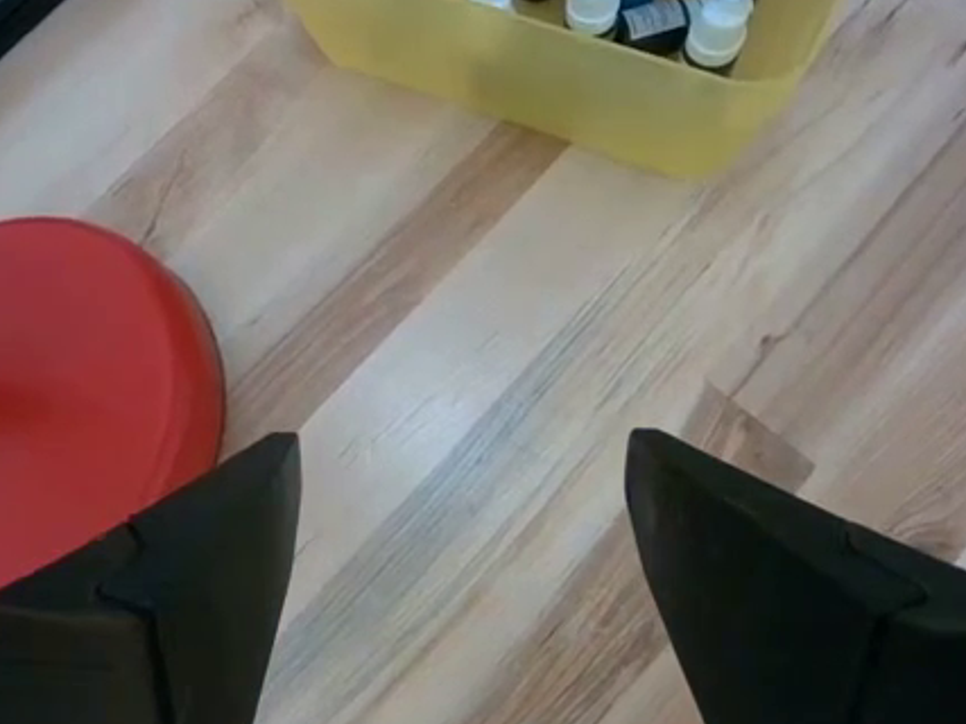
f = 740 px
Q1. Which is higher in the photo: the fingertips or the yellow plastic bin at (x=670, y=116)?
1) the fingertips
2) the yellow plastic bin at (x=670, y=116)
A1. 2) the yellow plastic bin at (x=670, y=116)

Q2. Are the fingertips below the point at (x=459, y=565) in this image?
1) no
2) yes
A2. 1) no

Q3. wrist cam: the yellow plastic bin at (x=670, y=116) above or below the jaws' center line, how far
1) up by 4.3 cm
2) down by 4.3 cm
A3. 1) up by 4.3 cm

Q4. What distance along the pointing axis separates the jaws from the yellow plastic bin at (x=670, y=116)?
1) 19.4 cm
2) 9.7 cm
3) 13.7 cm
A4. 3) 13.7 cm

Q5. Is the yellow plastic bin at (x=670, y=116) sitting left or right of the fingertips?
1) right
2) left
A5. 1) right

